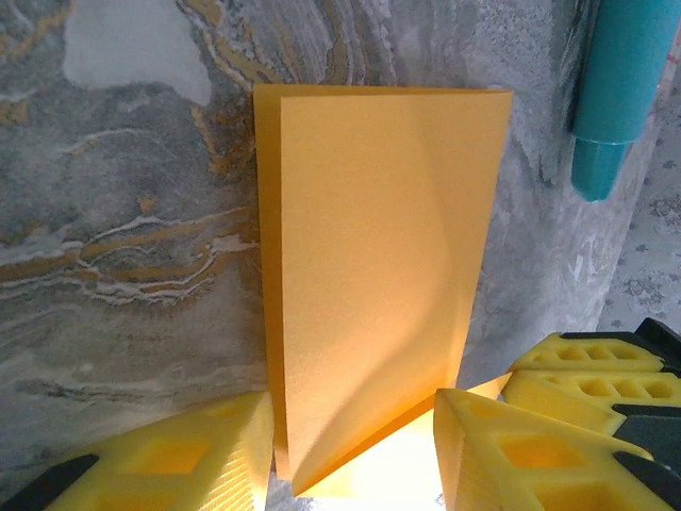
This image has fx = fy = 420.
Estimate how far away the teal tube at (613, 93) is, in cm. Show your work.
Actual size ≈ 3.3 cm
Opposite edges: (583, 84), (651, 105)
Size in the image = √((651 - 583)² + (105 - 84)²) = 71 px
Depth = focal length × actual size / size in the image = 420 × 3.3 / 71 = 19.5 cm
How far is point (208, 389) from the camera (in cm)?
8.8
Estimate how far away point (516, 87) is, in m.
0.160
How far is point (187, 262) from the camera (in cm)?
7.7
